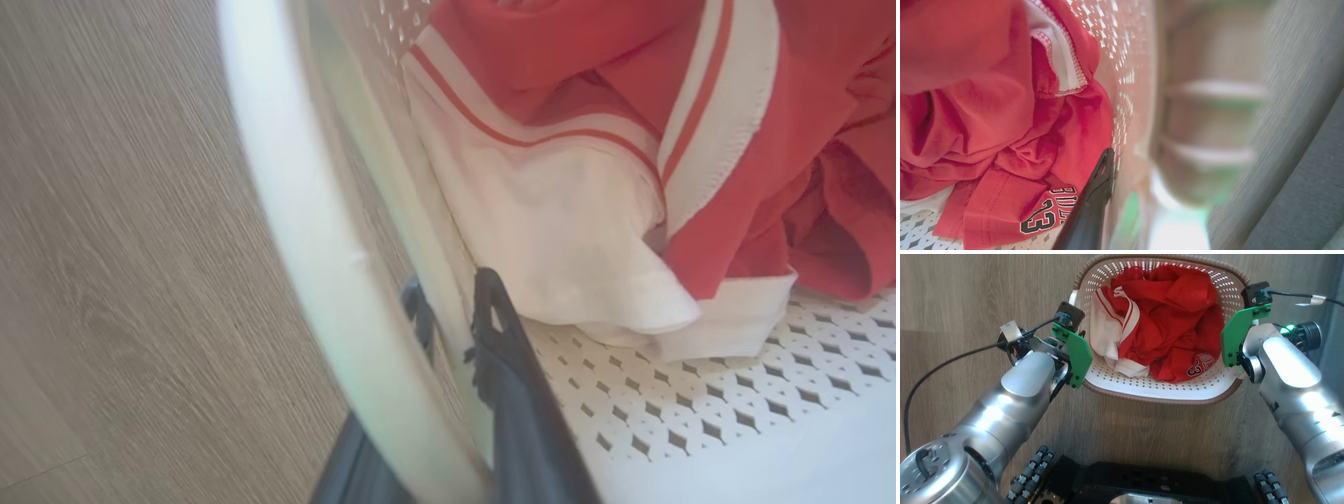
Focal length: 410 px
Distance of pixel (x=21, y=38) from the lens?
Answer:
22.6 centimeters
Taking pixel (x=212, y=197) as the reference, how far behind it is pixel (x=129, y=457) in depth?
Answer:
5.0 centimeters
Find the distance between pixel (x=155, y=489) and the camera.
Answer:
31.2 centimeters
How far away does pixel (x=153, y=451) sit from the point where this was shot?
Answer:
30.3 centimeters
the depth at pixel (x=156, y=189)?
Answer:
25.3 centimeters
